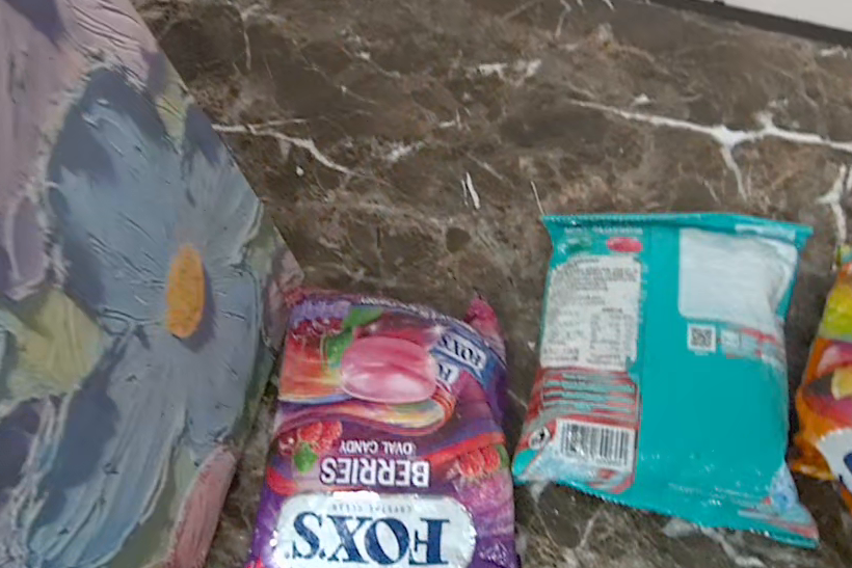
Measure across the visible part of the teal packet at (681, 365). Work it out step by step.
True span ≈ 14.7 cm
Opposite edges: (663, 515), (700, 213)
Span in the image = √((700 - 663)² + (515 - 213)²) = 304 px
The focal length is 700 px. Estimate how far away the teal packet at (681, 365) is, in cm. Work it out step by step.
Depth = focal length × true span / span in the image = 700 × 14.7 / 304 = 33.8 cm
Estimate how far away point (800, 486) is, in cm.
32.9
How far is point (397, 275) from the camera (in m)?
0.420
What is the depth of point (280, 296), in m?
0.394
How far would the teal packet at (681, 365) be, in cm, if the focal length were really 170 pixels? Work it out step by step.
Depth = focal length × true span / span in the image = 170 × 14.7 / 304 = 8.2 cm
